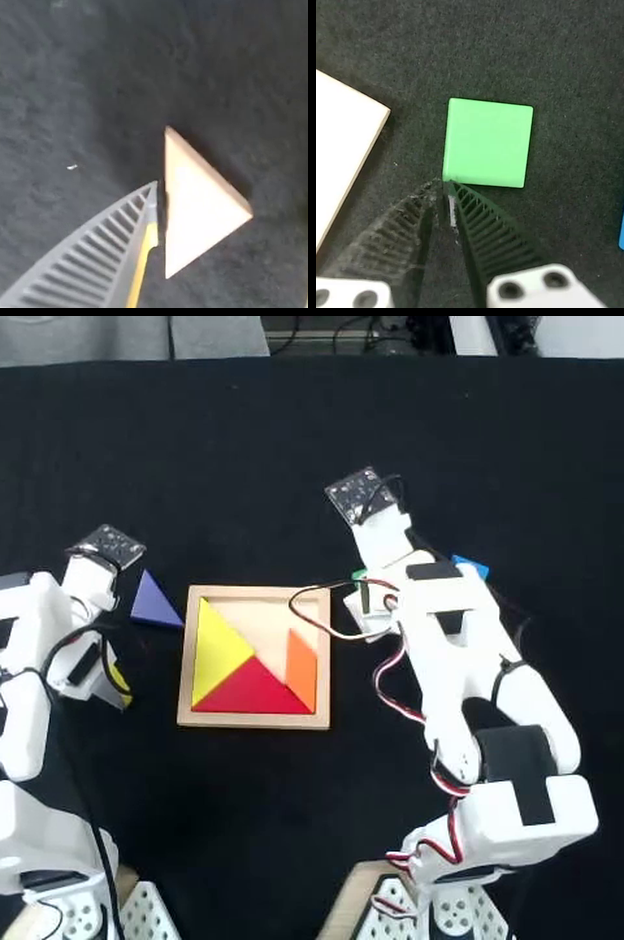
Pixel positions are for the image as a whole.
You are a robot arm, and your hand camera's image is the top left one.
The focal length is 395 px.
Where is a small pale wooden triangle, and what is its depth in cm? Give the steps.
Location: (203, 205)
Endpoints: (167, 202), (248, 201)
Span in pixels = sqrt((248 - 167)^2 + (202 - 201)^2) = 81 px
Physical span: about 2.3 cm
Distance from the camera = focal length * physical span / span in pixels = 395 * 2.3 / 81 = 11.2 cm
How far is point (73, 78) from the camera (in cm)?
10.5
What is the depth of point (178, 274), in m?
0.131
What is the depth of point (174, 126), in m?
0.110
